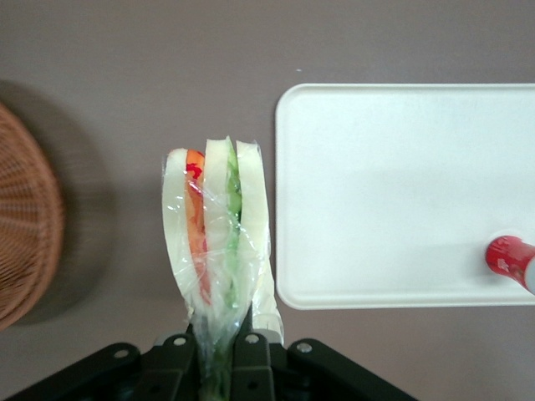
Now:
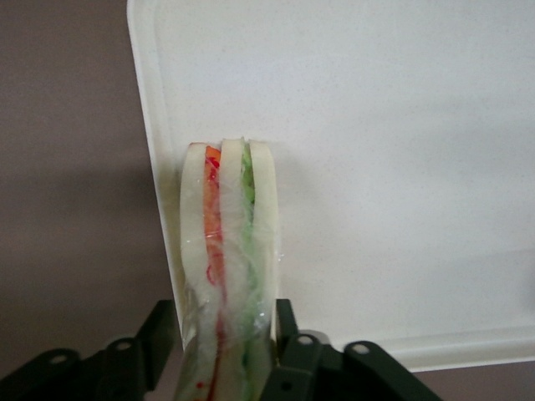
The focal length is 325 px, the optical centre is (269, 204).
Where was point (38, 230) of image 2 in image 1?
hidden
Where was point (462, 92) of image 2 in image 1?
[435, 160]
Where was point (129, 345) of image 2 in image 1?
on the gripper
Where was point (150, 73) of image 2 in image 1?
[279, 137]
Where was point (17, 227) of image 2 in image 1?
hidden
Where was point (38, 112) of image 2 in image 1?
hidden
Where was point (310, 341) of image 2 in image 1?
on the gripper
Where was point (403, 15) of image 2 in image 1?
[407, 120]
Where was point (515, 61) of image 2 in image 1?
[461, 147]
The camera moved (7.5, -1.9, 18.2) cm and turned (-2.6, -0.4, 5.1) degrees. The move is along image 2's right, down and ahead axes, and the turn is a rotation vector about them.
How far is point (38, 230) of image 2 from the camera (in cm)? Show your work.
Same point in image 1: hidden, so can't triangulate
Depth ~ 20.6 cm
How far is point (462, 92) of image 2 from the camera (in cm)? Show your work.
Same point in image 1: (435, 160)
Lens distortion: small
With the camera's turn undone = (435, 160) rotated by (2.6, 0.4, -5.1) degrees = (434, 130)
Parallax in y = 130 - 92 = 38 px
Pixels from centre = 130 - 204 = -74 px
Depth = (focal length * move down - pixels from centre * move ahead) / parallax = (325 * (-1.9) - (-74) * 18.2) / 38 = (-617.5 - (-1346.8)) / 38 = 729.3 / 38 = 19.2 cm
